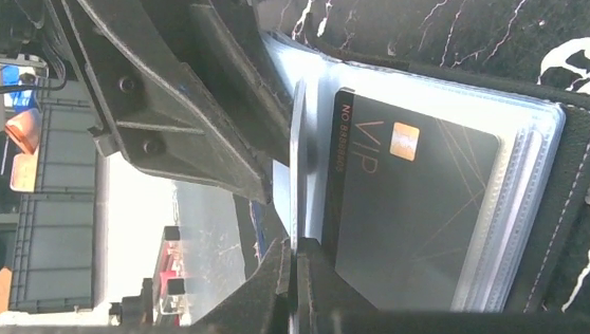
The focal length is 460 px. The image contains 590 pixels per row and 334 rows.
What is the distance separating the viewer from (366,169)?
16.5 centimetres

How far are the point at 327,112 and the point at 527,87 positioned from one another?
0.225ft

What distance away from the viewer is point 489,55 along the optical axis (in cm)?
17.4

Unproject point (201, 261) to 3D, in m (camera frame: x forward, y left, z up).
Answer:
(0.673, 0.138, -0.140)

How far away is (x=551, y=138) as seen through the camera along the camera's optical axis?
118mm

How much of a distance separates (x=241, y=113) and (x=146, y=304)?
0.972 metres

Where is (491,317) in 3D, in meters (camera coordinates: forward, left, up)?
(0.033, -0.015, -0.011)

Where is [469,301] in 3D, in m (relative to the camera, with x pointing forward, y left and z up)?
(0.143, -0.056, -0.043)

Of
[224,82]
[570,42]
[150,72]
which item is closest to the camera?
[570,42]

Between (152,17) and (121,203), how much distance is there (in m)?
2.410

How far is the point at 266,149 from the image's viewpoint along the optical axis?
188 mm

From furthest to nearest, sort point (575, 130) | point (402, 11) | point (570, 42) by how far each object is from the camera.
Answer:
1. point (402, 11)
2. point (570, 42)
3. point (575, 130)

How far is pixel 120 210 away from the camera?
238.8 centimetres

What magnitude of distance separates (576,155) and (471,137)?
2.8 cm

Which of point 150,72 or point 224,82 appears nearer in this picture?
point 150,72

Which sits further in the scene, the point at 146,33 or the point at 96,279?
the point at 96,279

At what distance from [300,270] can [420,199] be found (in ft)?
0.191

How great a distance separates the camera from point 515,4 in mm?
163

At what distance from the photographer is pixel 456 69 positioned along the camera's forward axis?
0.619 ft

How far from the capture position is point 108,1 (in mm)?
163

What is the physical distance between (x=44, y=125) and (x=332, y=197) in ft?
9.246

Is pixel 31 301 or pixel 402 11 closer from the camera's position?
pixel 402 11

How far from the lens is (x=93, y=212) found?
2.366m
